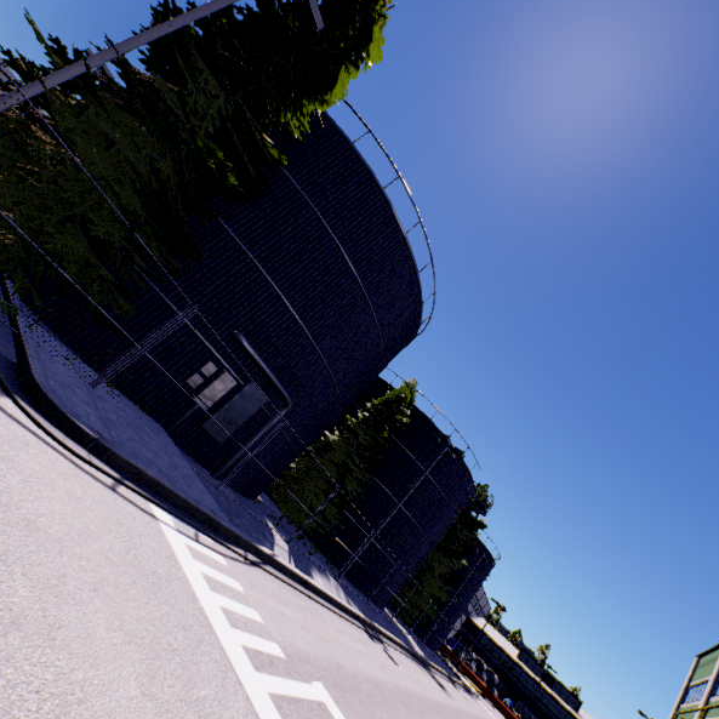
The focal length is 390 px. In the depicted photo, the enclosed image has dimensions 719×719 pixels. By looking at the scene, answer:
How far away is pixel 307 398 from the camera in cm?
1633

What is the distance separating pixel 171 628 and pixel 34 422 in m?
3.55

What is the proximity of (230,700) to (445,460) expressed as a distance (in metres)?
27.5

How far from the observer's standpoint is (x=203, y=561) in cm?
664

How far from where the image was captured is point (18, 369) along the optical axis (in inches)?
256

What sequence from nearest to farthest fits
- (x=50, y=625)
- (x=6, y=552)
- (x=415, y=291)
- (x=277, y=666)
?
(x=50, y=625) → (x=6, y=552) → (x=277, y=666) → (x=415, y=291)

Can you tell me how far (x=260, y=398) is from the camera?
1426cm

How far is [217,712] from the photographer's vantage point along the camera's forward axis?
3.70m

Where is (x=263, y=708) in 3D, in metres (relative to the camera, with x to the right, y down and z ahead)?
(-1.10, 4.00, 4.43)

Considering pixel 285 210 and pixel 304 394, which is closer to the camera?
pixel 285 210

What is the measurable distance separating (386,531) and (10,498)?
2694 cm

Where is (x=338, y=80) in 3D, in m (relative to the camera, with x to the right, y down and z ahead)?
(-0.60, -8.19, 11.42)

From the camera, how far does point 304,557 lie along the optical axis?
681 inches

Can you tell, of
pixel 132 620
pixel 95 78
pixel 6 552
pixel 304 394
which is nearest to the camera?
pixel 6 552

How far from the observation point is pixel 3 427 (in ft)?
15.4

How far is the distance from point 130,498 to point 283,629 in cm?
374

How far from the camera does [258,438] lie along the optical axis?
14.6 metres

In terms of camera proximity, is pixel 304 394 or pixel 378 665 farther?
pixel 304 394

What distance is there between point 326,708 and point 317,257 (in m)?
12.8

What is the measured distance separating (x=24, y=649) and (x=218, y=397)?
36.0ft

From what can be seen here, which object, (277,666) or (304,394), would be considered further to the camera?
(304,394)

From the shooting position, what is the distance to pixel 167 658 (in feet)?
12.2

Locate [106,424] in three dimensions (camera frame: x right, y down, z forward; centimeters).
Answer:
(-482, 124, 736)
